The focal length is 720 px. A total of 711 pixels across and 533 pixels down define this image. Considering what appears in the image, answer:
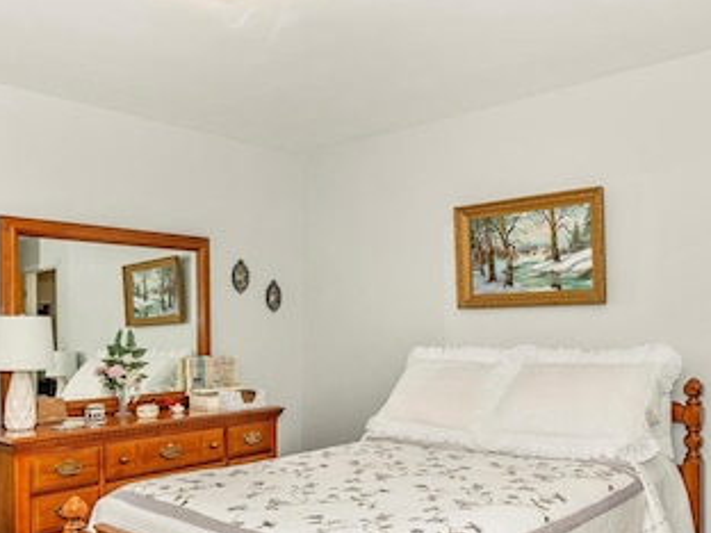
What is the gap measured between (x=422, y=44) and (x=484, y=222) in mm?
1188

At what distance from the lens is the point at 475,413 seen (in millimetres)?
3394

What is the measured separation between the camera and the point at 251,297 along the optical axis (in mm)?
4864

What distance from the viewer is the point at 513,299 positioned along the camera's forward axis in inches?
156

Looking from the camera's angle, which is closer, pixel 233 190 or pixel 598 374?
pixel 598 374

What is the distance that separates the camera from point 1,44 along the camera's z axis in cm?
325

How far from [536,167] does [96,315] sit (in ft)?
8.31

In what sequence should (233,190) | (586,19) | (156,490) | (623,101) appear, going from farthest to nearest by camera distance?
(233,190)
(623,101)
(586,19)
(156,490)

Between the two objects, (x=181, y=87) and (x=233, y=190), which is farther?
(x=233, y=190)

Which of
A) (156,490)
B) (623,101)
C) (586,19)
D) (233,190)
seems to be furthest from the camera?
(233,190)

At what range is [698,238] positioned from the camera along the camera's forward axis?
133 inches

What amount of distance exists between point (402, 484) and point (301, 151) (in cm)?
306

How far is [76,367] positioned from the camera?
12.7ft

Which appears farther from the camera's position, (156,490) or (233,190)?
(233,190)

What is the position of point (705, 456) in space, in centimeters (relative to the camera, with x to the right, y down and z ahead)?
(162, 89, 326)

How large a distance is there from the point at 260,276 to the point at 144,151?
3.64 ft

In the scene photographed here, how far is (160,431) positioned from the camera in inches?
145

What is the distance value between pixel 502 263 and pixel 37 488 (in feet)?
8.61

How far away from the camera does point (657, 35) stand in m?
3.23

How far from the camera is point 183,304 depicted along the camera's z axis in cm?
444

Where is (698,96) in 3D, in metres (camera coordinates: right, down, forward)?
(1.57, -0.76, 3.43)

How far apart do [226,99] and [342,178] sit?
3.82 feet

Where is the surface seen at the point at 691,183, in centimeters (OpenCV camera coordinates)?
(156, -37, 343)
